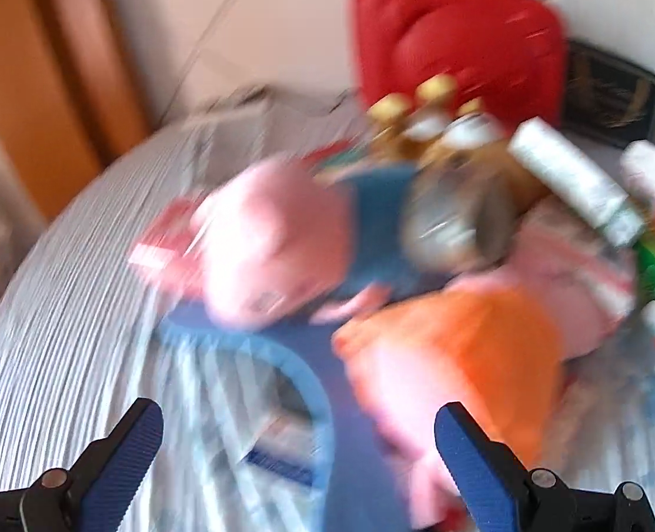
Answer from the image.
| distance from camera to the spot at pixel 168,236 (cm) | 28.6 |
| estimated 3D distance, the spot at pixel 74,320 to the spot at pixel 320,77 (cm) | 59.8 |
| depth order the spot at pixel 320,77 vs the spot at pixel 591,358 - farther | spot at pixel 320,77 |
| depth at the spot at pixel 319,137 (cm) | 49.8 |
| camera depth of the spot at pixel 430,362 (cm) | 15.6 |
| the spot at pixel 137,52 z distance from camera (cm) | 59.5 |
| the spot at pixel 137,52 distance from the spot at pixel 319,137 (cm) | 48.5 |
